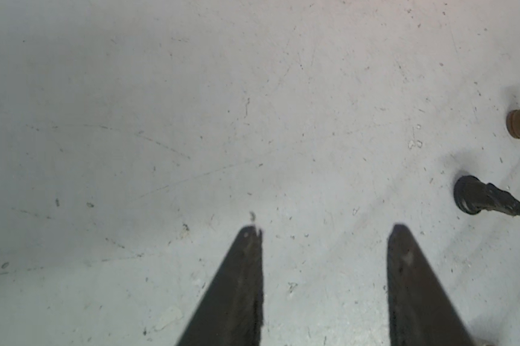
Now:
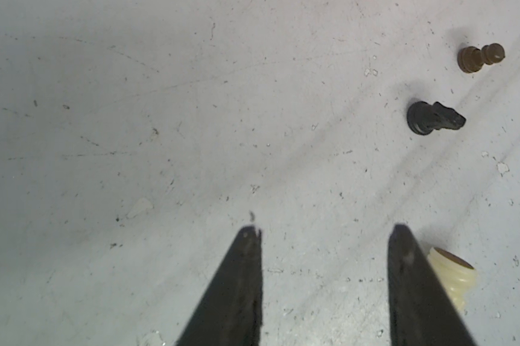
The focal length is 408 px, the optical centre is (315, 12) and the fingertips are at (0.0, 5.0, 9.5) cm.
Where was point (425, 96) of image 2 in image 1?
[473, 168]
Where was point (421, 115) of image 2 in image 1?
[470, 193]
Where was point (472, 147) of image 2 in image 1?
out of view
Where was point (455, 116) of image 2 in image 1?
[510, 202]
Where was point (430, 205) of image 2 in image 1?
[479, 294]
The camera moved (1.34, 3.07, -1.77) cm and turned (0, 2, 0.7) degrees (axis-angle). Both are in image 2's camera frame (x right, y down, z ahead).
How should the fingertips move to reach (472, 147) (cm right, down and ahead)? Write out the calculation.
Same point in image 1: out of view, so can't triangulate
Depth ≈ 24.4 cm
Right of the camera ≈ 9.3 cm
Down from the camera ≈ 7.6 cm
Offset = (right, down, depth) - fingertips = (9.3, 7.6, 24.4) - (0.0, 5.0, 9.5) = (9.3, 2.6, 14.9) cm
Would the fingertips close on that exact spot? no
